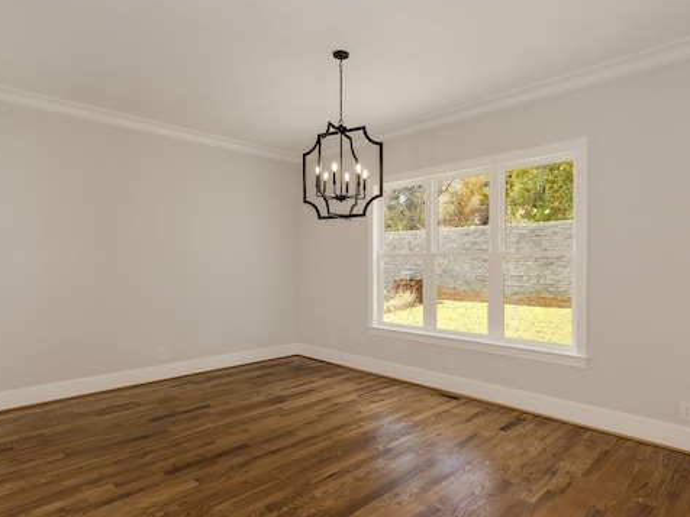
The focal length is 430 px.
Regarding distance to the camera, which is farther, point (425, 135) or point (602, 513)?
point (425, 135)

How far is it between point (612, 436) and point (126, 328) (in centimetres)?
479

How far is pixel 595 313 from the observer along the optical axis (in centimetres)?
330

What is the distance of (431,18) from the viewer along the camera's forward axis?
273cm

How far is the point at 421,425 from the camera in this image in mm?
3466

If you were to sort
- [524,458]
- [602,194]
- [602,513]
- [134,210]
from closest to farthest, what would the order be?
[602,513] → [524,458] → [602,194] → [134,210]

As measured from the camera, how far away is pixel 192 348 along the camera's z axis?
17.5 ft

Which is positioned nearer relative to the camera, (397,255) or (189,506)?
(189,506)

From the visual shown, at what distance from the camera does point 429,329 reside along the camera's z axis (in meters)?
4.65

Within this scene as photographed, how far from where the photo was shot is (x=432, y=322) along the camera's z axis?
463cm

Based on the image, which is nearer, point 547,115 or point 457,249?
point 547,115

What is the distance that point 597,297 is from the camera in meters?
3.30

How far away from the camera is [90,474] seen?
285 centimetres

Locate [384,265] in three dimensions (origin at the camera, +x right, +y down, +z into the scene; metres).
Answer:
(0.51, 0.10, 5.22)

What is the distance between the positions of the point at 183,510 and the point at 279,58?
3059 millimetres

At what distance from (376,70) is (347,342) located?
3324 millimetres

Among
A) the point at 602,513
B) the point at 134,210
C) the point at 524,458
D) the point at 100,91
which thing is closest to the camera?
the point at 602,513

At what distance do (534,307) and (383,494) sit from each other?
7.26 feet

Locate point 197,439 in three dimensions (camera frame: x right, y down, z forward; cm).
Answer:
(-110, 139, 335)

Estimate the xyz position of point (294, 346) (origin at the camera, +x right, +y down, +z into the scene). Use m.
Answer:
(-0.69, 1.29, 6.26)

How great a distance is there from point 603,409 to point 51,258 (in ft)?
16.9

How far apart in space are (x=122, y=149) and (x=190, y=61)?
6.15ft

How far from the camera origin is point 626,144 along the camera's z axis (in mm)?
3167
